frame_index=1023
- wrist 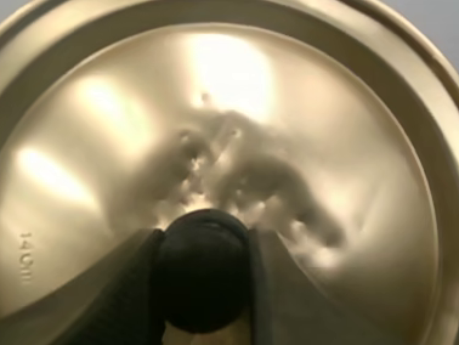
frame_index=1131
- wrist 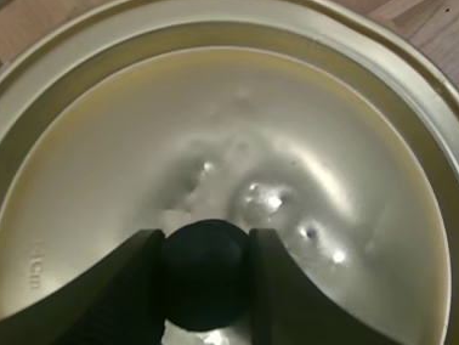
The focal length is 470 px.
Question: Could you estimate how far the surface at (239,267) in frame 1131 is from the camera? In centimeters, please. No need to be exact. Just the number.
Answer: 12

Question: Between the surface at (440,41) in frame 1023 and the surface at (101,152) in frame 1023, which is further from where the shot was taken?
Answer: surface at (440,41) in frame 1023

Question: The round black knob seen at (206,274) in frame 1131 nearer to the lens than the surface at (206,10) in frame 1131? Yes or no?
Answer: Yes.

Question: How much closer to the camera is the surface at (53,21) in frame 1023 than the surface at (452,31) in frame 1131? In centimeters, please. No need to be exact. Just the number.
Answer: 5

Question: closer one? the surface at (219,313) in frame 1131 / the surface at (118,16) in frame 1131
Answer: surface at (219,313) in frame 1131

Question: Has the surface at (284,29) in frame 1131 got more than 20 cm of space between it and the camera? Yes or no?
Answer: No.

